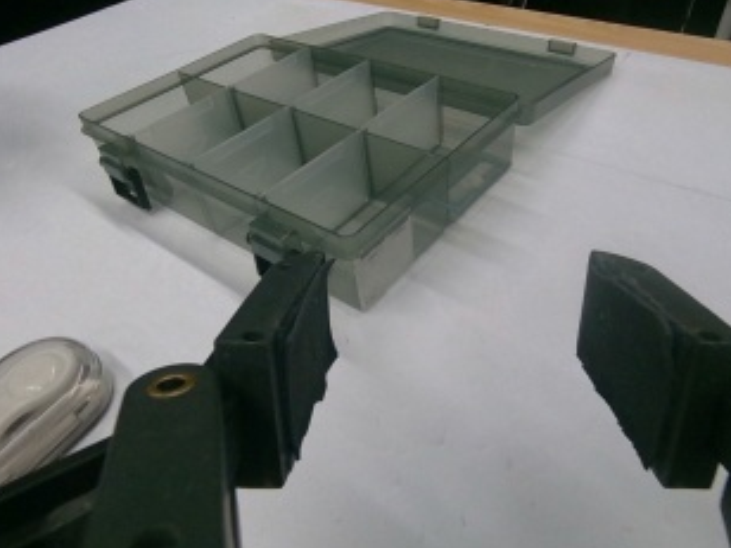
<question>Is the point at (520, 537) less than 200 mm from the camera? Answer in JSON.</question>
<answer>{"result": true}</answer>
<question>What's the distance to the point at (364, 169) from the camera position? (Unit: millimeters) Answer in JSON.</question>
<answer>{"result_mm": 252}</answer>
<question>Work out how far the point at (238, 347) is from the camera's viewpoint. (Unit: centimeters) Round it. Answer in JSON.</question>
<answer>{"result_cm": 7}</answer>
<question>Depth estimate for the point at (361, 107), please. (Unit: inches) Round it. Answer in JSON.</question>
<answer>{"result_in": 12}</answer>
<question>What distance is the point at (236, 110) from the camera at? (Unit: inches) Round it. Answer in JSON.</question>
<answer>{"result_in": 12}</answer>
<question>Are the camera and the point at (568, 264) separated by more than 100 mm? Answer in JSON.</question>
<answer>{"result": true}</answer>
